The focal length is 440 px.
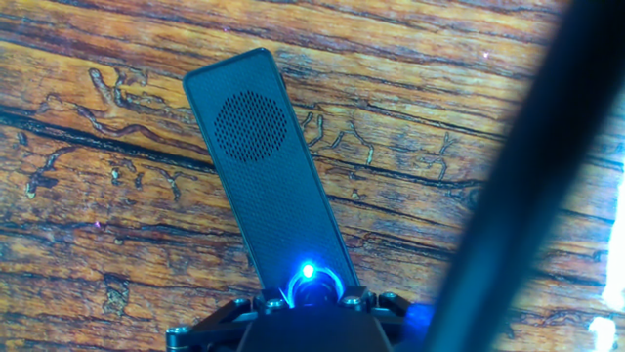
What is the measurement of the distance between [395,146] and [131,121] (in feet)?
0.66

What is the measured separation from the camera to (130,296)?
33.8 cm

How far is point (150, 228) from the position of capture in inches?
13.22

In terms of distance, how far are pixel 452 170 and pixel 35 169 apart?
1.034 feet

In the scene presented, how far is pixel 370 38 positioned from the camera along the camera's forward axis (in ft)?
1.09

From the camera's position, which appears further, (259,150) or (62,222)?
(62,222)

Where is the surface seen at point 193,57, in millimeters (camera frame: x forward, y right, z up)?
(330, -91, 93)

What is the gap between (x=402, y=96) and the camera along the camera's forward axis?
336 mm

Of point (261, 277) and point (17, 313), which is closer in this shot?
point (261, 277)

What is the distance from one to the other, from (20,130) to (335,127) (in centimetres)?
23.5

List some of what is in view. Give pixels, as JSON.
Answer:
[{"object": "knob", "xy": [308, 285]}]

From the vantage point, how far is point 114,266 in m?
0.34

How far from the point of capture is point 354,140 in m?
0.34

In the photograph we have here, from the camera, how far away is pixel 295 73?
1.091ft

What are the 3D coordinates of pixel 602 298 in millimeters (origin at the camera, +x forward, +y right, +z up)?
(348, 226, -92)

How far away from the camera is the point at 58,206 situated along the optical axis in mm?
333

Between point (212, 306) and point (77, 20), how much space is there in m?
0.24
